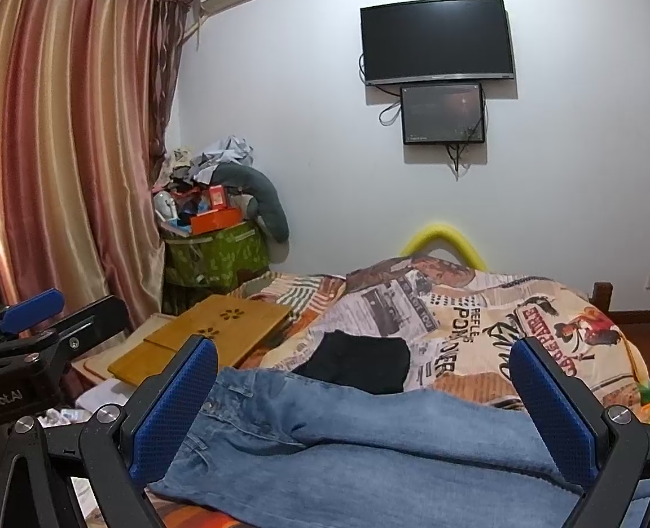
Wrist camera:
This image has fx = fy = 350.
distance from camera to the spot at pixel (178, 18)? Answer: Its depth is about 1766 millimeters.
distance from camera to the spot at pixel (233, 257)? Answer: Its depth is about 1765 millimeters.
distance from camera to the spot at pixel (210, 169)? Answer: Its depth is about 1827 millimeters.
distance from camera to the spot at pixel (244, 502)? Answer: Its depth is about 313 millimeters.
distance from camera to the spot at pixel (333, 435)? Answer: Its depth is about 428 millimeters.
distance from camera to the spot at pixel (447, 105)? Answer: Its depth is about 1406 millimeters.
